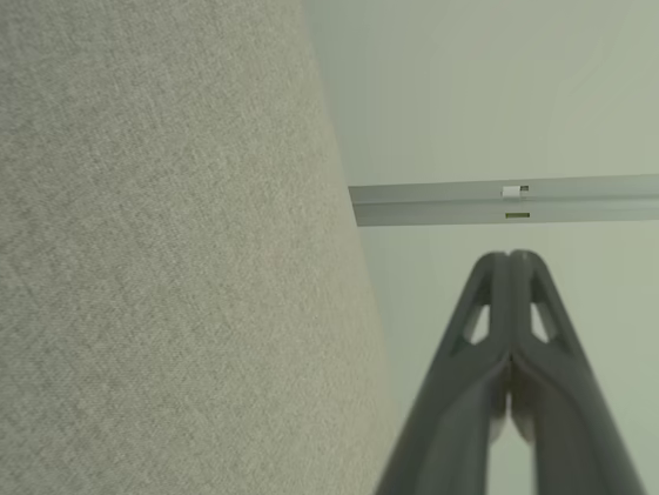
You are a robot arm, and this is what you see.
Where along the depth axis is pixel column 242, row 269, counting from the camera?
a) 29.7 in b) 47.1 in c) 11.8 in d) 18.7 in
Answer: c)
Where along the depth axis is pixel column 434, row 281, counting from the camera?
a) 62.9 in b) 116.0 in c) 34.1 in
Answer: c)
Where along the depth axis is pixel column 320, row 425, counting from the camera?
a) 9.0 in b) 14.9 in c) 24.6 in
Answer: b)
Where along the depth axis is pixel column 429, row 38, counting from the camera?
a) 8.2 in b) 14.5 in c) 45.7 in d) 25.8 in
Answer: d)
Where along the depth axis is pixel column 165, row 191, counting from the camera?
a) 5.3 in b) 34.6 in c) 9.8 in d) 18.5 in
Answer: c)
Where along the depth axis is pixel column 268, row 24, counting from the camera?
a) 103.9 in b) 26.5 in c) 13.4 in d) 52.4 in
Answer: c)
